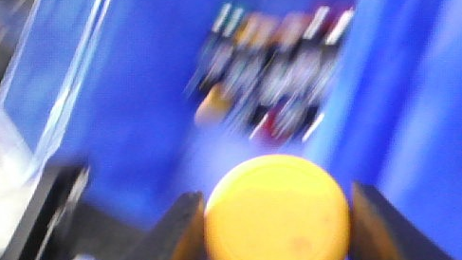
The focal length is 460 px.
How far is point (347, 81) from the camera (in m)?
0.237
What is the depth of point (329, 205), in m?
0.107
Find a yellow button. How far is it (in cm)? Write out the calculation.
Position in the image: (276, 212)
Edge pixels: (205, 229), (348, 229)
Size in the image = 348 − 205 = 143 px
True size ≈ 3.3 cm
Distance from the camera = focal length × true size ÷ size in the image = 460 × 3.3 ÷ 143 = 10.6 cm
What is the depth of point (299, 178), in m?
0.111
